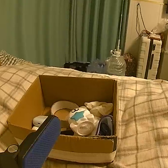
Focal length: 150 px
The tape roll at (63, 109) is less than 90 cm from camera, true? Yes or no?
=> yes
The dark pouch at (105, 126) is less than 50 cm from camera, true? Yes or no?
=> yes
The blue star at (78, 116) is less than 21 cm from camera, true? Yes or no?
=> no
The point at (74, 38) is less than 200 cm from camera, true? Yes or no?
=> no
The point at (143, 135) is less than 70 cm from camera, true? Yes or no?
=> yes
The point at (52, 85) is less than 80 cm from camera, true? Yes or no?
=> yes
